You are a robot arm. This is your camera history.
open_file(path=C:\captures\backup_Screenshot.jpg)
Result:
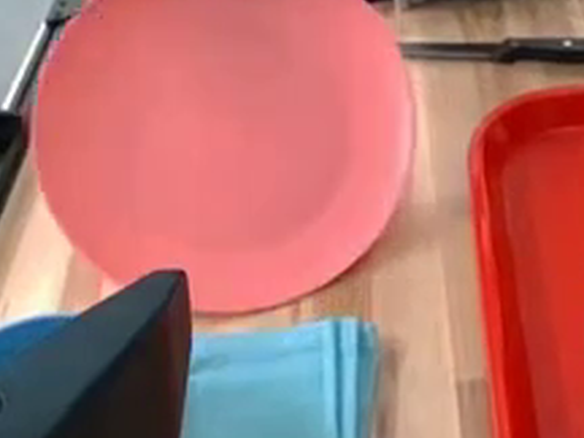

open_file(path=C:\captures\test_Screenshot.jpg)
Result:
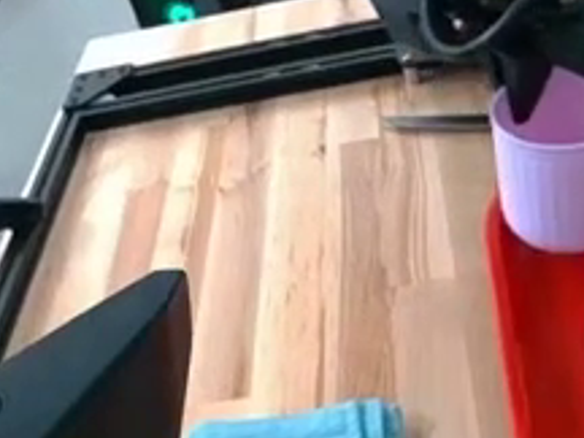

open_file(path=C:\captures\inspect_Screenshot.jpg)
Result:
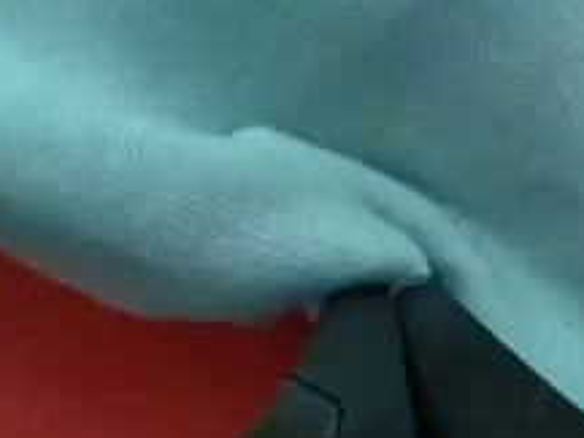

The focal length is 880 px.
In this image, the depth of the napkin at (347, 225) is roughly eleven centimetres.
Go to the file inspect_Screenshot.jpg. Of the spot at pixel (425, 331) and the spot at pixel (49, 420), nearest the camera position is the spot at pixel (425, 331).
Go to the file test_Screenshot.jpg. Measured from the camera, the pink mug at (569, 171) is fifty-one centimetres away.
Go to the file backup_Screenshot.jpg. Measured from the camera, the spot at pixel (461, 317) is fifty-two centimetres away.
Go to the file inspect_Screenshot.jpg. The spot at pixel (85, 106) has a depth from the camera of eleven centimetres.
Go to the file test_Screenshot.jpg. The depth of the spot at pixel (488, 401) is fifty-one centimetres.
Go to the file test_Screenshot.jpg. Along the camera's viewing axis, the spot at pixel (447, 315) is fifty-seven centimetres out.
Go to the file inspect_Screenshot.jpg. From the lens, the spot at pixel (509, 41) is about twelve centimetres away.
